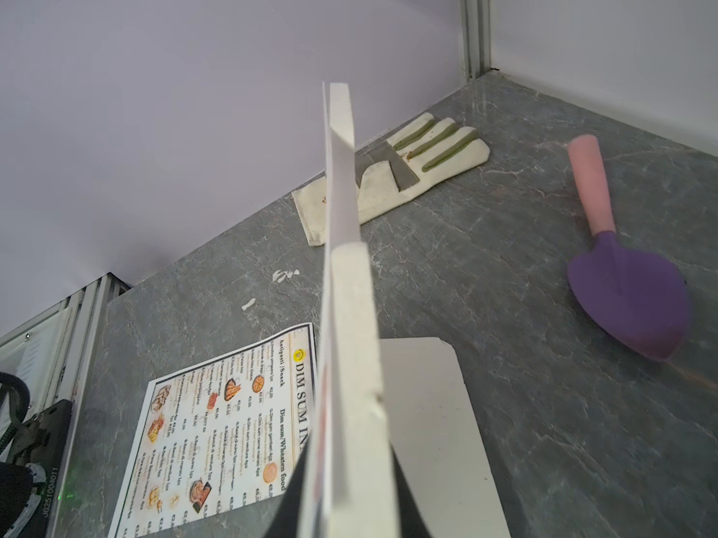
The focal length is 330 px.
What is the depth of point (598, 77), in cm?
39.7
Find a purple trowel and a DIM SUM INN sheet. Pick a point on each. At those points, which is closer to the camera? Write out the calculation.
Purple trowel: pixel (629, 287), depth ≈ 25.1 cm
DIM SUM INN sheet: pixel (226, 414), depth ≈ 31.8 cm
Compare the depths: 25.1 < 31.8
Closer to the camera: purple trowel
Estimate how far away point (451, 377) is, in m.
0.262
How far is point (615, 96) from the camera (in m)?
0.387
